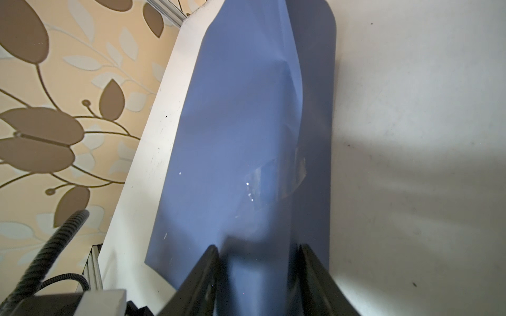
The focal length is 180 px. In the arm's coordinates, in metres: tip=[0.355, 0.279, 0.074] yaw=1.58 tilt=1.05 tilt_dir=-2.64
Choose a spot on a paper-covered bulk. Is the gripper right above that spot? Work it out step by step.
Paper-covered bulk: pixel (240, 123)
Going straight down, the gripper lands at: (257, 254)
Gap right in the image ~ -0.001 m
Gap up in the image ~ 0.070 m
Image right, in the arm's axes = (cos(yaw), sin(yaw)) = (cos(1.58), sin(1.58)) = (-0.009, 1.000)
Image up, in the arm's axes = (-sin(yaw), cos(yaw)) = (-1.000, -0.009)
Move = gap right * image right + gap up * image up = -0.001 * (-0.009, 1.000) + 0.070 * (-1.000, -0.009) = (-0.070, -0.002) m
New position = tip + move = (0.355, 0.279) + (-0.070, -0.002) = (0.285, 0.277) m
Distance to move = sqrt((-0.070)**2 + (-0.002)**2) = 0.070 m
Lined up (within 0.02 m)? 0.070 >= 0.02, so no
